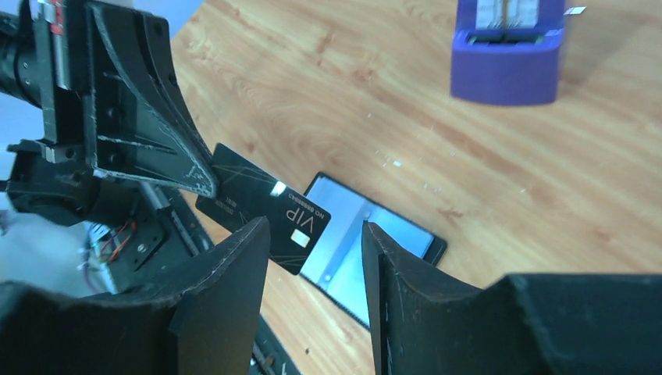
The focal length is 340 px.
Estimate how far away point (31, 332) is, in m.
0.04
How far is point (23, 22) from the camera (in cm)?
20.8
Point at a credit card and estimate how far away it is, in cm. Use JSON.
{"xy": [254, 195], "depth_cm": 20.9}
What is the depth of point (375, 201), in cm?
33.9
